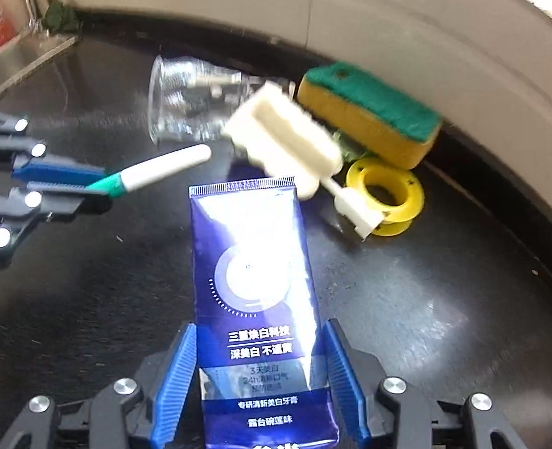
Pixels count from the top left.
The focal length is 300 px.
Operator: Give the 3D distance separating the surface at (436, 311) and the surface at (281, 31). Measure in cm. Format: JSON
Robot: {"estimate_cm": 29}
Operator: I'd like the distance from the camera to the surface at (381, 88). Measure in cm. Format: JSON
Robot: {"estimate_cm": 21}
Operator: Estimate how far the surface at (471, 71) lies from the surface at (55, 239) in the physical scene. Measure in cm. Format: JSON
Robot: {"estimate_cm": 34}
